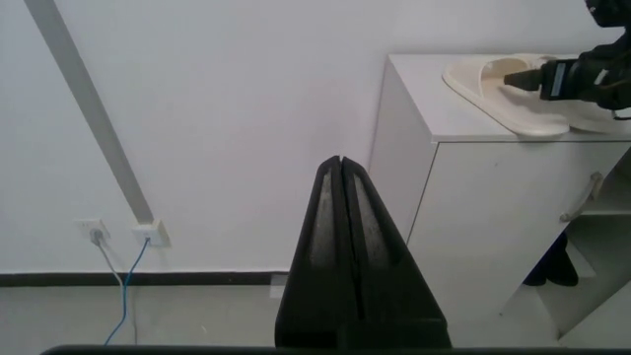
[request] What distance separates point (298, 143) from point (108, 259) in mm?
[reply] Roughly 592 mm.
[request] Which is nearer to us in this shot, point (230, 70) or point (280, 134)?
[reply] The nearer one is point (230, 70).
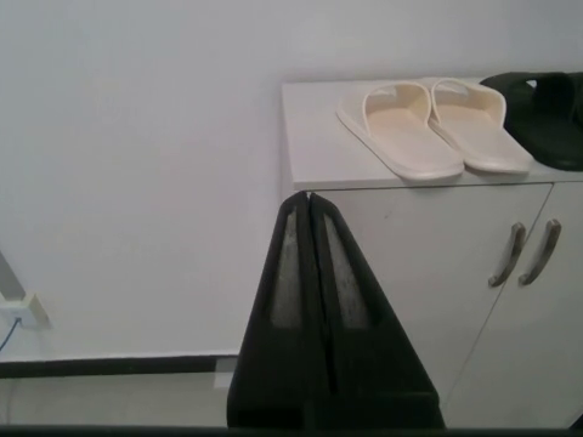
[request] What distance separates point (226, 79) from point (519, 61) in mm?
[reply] Roughly 380 mm.
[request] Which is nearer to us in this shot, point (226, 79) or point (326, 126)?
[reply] The nearer one is point (326, 126).
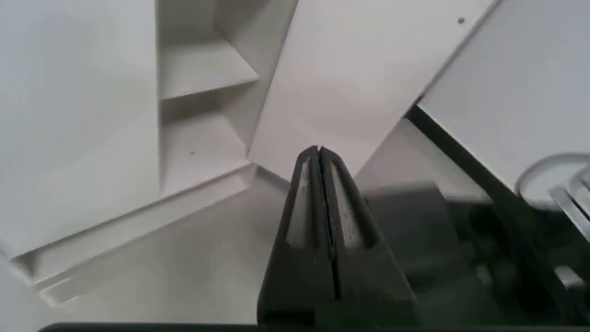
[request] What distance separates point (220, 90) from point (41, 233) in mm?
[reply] Roughly 314 mm.
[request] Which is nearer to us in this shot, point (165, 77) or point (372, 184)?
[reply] The nearer one is point (165, 77).
